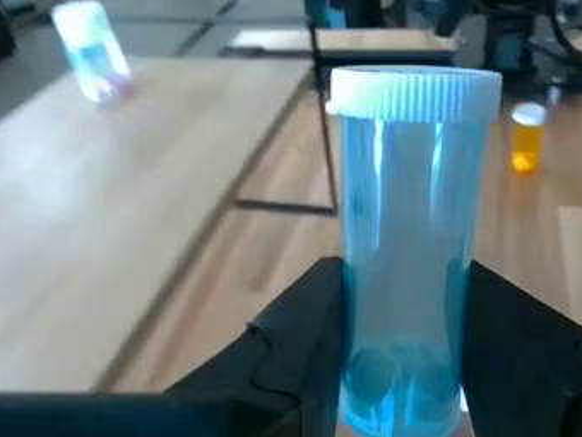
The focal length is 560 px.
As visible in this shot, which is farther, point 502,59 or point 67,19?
point 502,59

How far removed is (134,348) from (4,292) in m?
0.076

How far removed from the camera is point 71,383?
8.61 inches

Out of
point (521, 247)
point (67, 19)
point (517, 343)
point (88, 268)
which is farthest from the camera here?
point (521, 247)

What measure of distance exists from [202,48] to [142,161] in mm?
2578

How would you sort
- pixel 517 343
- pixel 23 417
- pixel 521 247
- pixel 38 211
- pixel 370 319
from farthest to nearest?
pixel 521 247
pixel 38 211
pixel 370 319
pixel 517 343
pixel 23 417

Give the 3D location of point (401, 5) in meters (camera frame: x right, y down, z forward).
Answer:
(0.534, -1.024, 2.581)

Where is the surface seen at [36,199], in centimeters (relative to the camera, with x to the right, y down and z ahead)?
(-13.7, -1.1, 32.0)

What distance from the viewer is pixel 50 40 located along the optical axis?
11.089 feet

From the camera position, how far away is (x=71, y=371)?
0.732 ft

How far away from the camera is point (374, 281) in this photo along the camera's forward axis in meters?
0.093

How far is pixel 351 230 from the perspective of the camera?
94 mm

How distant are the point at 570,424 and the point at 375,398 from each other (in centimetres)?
4.3

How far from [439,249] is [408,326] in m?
0.014

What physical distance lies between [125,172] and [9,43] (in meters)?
3.418

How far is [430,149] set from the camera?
8.4 centimetres

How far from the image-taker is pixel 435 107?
0.267 feet

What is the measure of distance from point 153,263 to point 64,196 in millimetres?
88

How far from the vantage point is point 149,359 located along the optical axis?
410mm

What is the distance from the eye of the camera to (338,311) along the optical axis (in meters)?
0.089

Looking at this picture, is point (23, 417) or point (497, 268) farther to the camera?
point (497, 268)

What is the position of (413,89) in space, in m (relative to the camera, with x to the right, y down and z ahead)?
(0.018, -0.019, 0.081)

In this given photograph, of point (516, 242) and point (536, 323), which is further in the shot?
point (516, 242)
